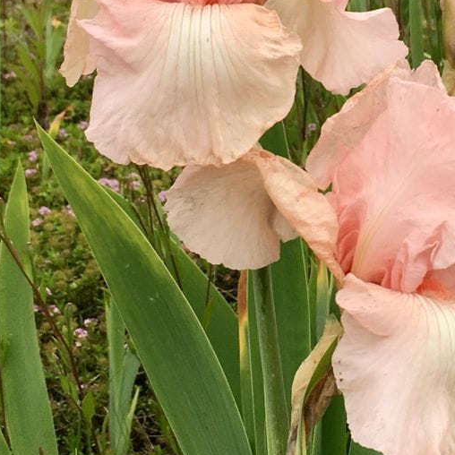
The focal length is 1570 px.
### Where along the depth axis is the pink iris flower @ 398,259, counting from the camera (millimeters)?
Maybe 600 millimeters.

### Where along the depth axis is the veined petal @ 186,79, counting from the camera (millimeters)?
Maybe 590 millimeters.

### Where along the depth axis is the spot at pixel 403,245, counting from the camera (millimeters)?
Maybe 600 millimeters.

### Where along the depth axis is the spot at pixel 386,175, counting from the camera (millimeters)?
Maybe 601 millimeters.

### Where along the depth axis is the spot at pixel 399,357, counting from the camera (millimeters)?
Maybe 569 millimeters.

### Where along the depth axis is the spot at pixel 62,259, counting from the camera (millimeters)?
Maybe 1309 millimeters.

